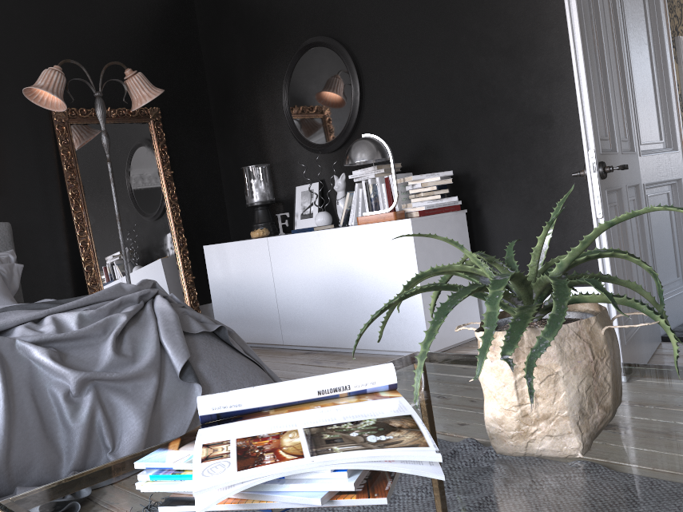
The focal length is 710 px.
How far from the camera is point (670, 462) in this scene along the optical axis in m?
0.95

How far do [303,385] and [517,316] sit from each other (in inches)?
13.8

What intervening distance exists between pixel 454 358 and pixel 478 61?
3.26 meters

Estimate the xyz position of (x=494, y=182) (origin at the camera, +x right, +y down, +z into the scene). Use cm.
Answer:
(100, -48, 465)

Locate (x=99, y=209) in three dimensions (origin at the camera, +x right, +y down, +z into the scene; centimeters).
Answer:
(-204, -39, 594)

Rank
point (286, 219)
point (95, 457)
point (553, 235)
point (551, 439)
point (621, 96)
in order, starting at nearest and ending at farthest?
point (551, 439) → point (95, 457) → point (621, 96) → point (553, 235) → point (286, 219)

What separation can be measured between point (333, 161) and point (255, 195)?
0.81 meters

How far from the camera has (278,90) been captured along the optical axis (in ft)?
20.0

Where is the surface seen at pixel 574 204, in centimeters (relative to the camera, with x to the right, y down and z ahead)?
(140, -31, 426)

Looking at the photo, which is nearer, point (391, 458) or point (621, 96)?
point (391, 458)

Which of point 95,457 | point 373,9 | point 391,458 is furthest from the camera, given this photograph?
point 373,9

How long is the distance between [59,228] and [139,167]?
891 mm

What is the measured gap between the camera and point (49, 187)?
5.77m

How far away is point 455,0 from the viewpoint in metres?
4.66

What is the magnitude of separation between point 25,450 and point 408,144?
10.9 feet

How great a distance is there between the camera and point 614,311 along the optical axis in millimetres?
3094

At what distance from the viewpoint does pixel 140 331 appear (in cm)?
331

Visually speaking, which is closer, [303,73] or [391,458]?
[391,458]

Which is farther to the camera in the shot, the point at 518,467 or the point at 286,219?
the point at 286,219

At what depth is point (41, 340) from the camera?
3.05 meters

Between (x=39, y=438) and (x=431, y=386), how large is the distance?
77.9 inches

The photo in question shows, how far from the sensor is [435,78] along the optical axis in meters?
4.86

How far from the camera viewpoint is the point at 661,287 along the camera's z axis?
1.05 metres
